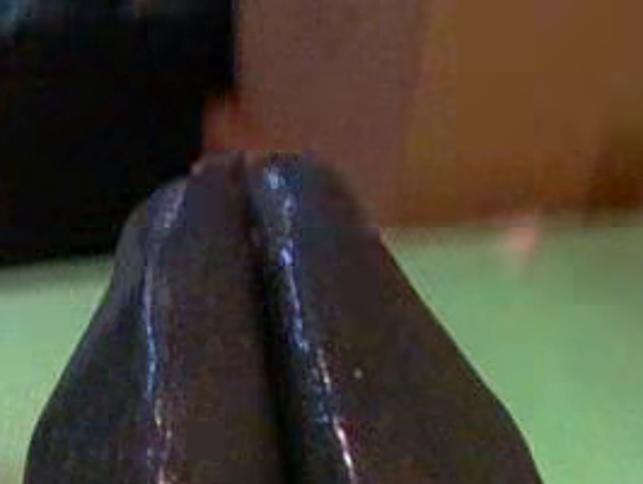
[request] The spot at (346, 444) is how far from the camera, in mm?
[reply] 63 mm
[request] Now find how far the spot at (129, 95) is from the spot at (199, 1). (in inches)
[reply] 4.5 in
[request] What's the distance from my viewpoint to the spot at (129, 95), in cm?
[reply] 91.9 cm
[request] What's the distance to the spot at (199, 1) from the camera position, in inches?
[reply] 36.1 in
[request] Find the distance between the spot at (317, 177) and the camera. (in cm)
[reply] 8.8 cm
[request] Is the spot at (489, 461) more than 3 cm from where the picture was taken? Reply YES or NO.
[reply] YES
